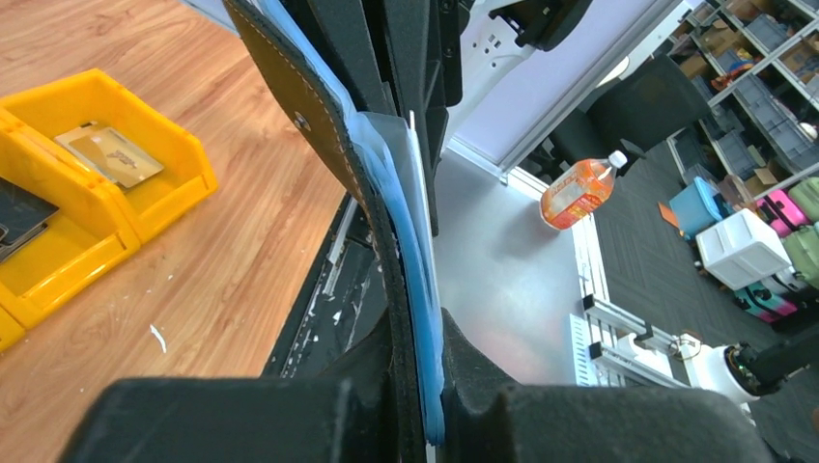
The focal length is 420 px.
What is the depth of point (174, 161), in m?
0.510
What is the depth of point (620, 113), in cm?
230.5
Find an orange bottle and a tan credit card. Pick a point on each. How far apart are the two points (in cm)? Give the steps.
Orange bottle: at (581, 188), depth ≈ 83.9 cm
Tan credit card: at (106, 151), depth ≈ 47.7 cm
Difference in the image plane ≈ 69.2 cm
Depth difference = 83.9 - 47.7 = 36.2 cm
Distance = sqrt(difference in the image plane^2 + depth difference^2) = sqrt(69.2^2 + 36.2^2) = 78.1 cm
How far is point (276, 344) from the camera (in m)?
0.477
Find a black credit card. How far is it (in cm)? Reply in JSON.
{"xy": [26, 209], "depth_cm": 40.5}
